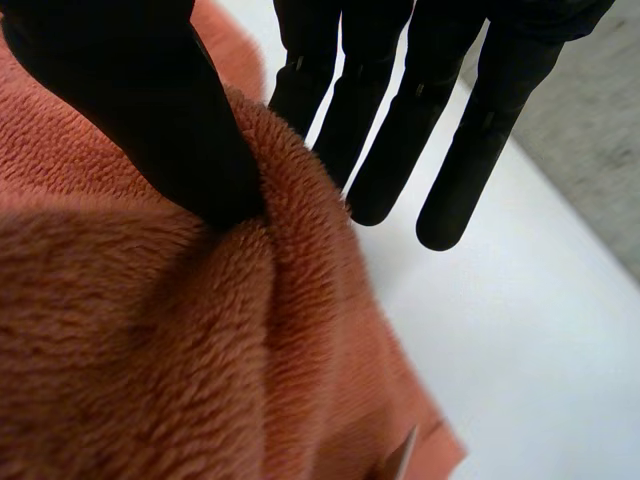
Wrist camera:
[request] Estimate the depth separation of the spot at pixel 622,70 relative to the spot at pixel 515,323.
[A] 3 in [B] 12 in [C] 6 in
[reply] C
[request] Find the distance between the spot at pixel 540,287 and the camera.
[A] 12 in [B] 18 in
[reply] A
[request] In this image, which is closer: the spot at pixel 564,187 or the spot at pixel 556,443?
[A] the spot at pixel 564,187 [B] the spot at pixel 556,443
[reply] B
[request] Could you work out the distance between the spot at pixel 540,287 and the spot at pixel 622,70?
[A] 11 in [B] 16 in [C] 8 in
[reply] A
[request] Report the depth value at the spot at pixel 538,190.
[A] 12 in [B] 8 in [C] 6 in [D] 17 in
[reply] D
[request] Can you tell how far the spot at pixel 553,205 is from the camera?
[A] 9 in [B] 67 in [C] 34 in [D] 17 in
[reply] D
